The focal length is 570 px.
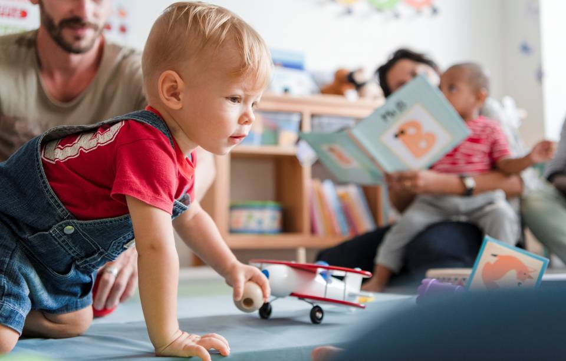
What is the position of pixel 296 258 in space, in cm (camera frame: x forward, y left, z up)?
(248, -6, -34)

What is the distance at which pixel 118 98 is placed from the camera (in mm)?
1198

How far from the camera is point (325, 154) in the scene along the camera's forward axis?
5.61ft

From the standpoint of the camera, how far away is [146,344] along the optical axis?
2.32 ft

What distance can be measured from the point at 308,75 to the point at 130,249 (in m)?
1.61

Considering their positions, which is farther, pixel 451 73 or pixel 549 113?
pixel 549 113

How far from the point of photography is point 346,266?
170cm

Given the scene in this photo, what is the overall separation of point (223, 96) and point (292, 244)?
63.6 inches

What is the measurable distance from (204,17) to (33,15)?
1801mm

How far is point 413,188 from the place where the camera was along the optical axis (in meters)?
1.56

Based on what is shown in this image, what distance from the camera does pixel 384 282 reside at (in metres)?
1.54

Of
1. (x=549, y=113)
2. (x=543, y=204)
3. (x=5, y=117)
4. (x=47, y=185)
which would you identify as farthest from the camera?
(x=549, y=113)

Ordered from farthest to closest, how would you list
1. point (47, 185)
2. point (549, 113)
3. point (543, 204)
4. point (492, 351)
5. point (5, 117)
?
1. point (549, 113)
2. point (543, 204)
3. point (5, 117)
4. point (47, 185)
5. point (492, 351)

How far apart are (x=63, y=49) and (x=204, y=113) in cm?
67

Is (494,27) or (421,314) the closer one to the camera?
(421,314)

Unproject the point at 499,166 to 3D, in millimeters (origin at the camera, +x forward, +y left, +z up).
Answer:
(1659, -629, 39)

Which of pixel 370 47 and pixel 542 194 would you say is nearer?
pixel 542 194

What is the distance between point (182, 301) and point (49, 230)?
48cm

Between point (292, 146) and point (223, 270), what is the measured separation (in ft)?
5.05

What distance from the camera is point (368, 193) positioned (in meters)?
2.53

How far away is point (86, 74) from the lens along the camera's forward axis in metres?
1.24

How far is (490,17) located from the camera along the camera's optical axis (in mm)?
2998

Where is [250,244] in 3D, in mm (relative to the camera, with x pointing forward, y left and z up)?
(2199, 124, -246)
